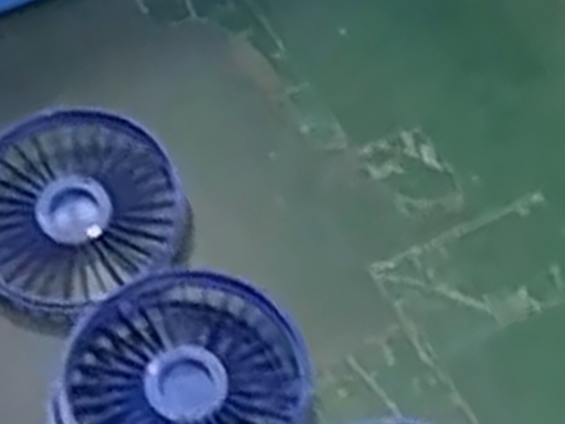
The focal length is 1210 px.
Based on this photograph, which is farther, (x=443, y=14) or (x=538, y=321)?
(x=443, y=14)

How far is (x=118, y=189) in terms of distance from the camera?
483 mm

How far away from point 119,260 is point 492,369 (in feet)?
0.491

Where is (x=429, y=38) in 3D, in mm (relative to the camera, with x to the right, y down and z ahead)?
(64, -75, 525)

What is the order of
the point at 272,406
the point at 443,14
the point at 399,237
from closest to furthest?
the point at 272,406
the point at 399,237
the point at 443,14

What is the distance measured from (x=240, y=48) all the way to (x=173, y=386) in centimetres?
16.3

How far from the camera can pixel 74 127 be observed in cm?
49.6

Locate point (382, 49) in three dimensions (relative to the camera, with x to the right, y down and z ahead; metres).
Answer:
(0.043, -0.071, 0.526)

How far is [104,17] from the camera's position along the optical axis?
1.734ft

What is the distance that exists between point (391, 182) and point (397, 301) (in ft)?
0.175

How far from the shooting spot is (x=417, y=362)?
17.94 inches

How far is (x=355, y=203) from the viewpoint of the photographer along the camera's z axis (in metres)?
0.487

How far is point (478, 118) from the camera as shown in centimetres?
50.5

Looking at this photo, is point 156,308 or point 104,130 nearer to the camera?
point 156,308

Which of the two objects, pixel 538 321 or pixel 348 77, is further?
pixel 348 77

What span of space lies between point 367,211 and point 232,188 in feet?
0.179

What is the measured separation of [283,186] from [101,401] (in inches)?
4.61

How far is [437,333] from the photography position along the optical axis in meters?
0.460

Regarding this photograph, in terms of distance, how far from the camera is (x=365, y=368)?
0.452 metres

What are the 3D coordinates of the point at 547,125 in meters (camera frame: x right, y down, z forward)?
(0.109, -0.035, 0.501)

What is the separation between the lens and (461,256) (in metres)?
0.472

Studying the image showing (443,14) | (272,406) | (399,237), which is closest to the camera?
(272,406)

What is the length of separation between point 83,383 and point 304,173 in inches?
5.04
